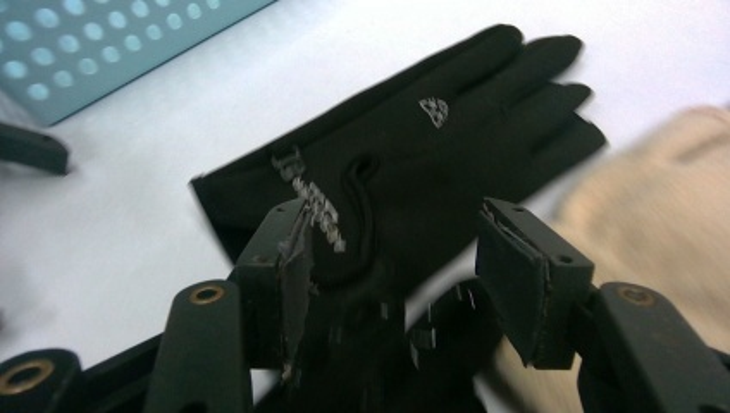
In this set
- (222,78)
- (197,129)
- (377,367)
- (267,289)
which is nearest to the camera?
(267,289)

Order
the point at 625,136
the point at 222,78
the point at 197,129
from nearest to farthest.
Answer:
the point at 625,136, the point at 197,129, the point at 222,78

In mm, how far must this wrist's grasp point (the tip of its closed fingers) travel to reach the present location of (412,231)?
41

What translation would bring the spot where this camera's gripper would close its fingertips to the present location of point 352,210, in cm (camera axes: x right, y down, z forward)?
(-1.4, -0.5, 4.2)

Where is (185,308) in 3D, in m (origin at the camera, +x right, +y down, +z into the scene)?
(-0.030, 0.017, 0.062)

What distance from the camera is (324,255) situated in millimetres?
145

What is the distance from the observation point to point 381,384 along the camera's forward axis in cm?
12.5

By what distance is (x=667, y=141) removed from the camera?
153mm

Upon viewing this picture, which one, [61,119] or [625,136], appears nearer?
[625,136]

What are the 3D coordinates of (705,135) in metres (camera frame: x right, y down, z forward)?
(0.140, -0.029, 0.153)

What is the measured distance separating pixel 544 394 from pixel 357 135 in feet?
0.404

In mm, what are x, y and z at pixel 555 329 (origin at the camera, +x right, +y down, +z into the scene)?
(37, 24, 72)

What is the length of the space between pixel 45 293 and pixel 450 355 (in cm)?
18.0

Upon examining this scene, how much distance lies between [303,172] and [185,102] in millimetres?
119

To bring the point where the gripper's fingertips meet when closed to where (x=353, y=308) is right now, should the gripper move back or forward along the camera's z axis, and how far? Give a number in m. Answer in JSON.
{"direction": "forward", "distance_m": 0.025}

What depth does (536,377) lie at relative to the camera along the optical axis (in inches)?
4.48

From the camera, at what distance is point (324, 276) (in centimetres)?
14.1

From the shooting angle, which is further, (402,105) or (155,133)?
(155,133)

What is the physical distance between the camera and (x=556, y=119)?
17.5 centimetres

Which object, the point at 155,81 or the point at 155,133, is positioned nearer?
the point at 155,133

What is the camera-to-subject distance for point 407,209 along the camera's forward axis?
155mm

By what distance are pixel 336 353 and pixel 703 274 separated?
0.118m

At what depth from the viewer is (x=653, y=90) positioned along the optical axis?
202 millimetres

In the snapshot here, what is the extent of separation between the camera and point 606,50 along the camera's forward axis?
22.2 centimetres

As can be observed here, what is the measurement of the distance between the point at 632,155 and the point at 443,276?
93 millimetres

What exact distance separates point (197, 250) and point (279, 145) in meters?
0.063

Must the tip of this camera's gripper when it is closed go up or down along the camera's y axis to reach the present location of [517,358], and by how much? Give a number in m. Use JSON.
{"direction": "down", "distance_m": 0.042}
